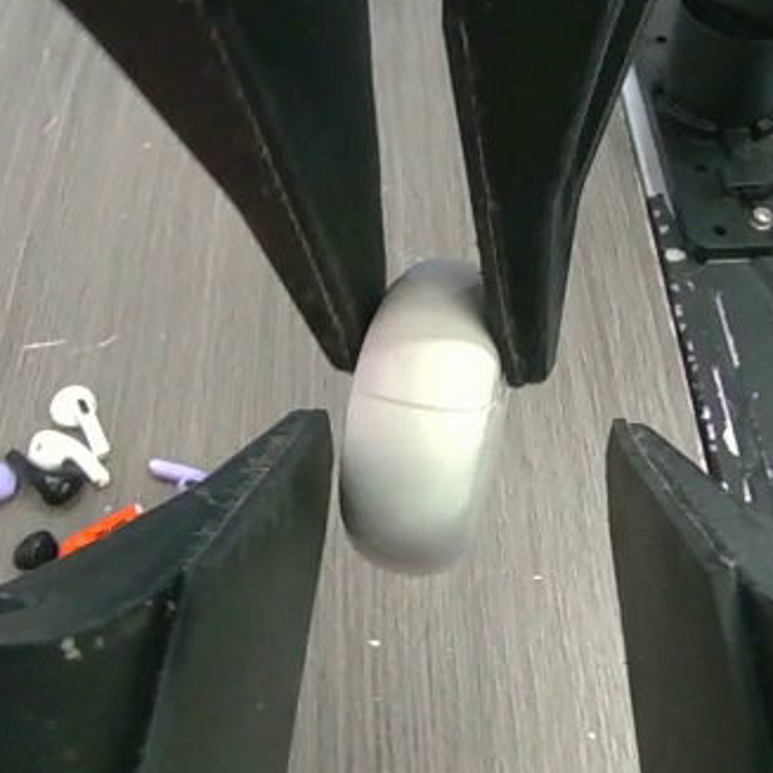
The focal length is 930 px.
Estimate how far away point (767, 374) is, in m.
0.383
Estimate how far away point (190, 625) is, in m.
0.076
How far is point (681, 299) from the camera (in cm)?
40.7
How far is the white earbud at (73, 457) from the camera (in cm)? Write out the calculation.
Actual span ≈ 2.7 cm
Endpoints: (32, 444), (102, 466)
Apparent span = √((102 - 32)² + (466 - 444)²) = 73 px
Distance from the camera = focal length × actual span / apparent span = 930 × 2.7 / 73 = 34.4 cm
